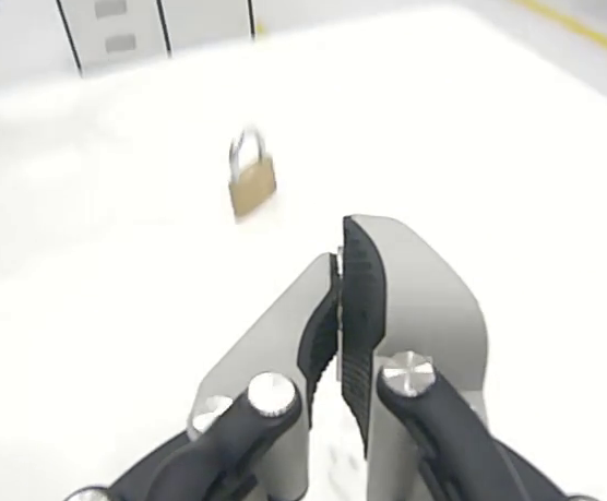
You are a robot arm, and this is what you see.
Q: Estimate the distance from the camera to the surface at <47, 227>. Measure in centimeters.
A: It's about 40.2 centimetres away.
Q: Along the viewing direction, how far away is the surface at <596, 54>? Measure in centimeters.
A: I'd say 237.5 centimetres.
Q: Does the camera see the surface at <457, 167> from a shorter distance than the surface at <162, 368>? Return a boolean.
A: false
